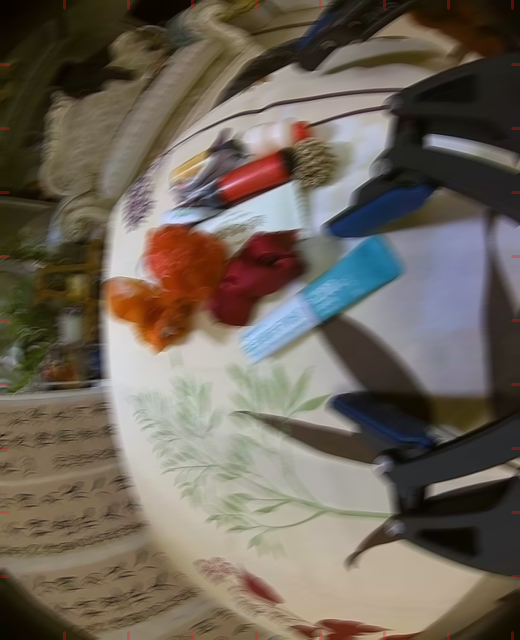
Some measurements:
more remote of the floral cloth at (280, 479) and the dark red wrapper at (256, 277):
floral cloth
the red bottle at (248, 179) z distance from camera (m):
0.137
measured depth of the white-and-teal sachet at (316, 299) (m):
0.119
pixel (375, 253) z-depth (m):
0.107
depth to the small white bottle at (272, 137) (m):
0.122
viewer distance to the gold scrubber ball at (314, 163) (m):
0.115
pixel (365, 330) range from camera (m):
0.113
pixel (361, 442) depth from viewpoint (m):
0.110
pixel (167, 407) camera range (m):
0.221
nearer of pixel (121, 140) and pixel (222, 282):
pixel (222, 282)
